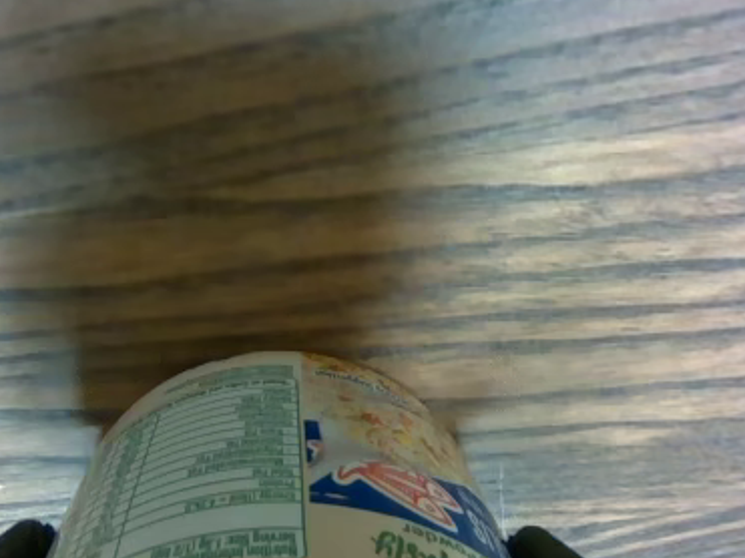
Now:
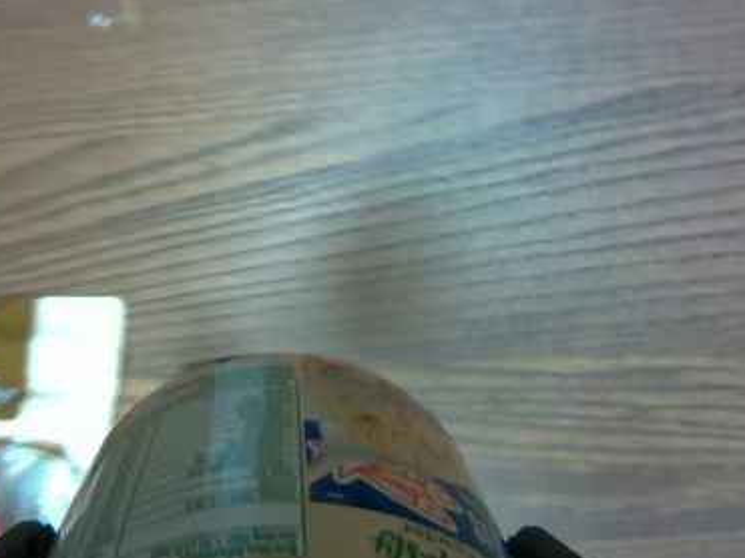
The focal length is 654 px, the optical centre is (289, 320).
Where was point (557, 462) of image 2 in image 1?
[565, 430]
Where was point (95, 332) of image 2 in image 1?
out of view
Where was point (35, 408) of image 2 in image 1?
out of view
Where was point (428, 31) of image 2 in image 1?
out of view
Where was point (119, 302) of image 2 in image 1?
out of view
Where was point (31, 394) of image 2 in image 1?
out of view
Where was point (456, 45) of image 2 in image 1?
out of view
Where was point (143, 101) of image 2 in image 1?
out of view
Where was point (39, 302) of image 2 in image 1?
out of view
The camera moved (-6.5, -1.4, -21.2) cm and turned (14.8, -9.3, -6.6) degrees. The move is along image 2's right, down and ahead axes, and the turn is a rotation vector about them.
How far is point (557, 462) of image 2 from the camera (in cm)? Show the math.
In image 1: (565, 430)
Lens distortion: small
With the camera's turn undone = (565, 430) rotated by (-14.8, 9.3, 6.6) degrees = (707, 681)
Shift in y = 681 − 462 = 219 px
Pixels from centre = 681 − 320 = 361 px
Depth = (focal length × move down − pixels from centre × move ahead) / shift = (654 × (-1.4) − 361 × (-21.2)) / 219 = (-915.6 − (-7653.2)) / 219 = 6737.6 / 219 = 30.8 cm
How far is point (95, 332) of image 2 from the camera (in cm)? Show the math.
In image 1: out of view, so can't triangulate
Depth ≈ 33.2 cm
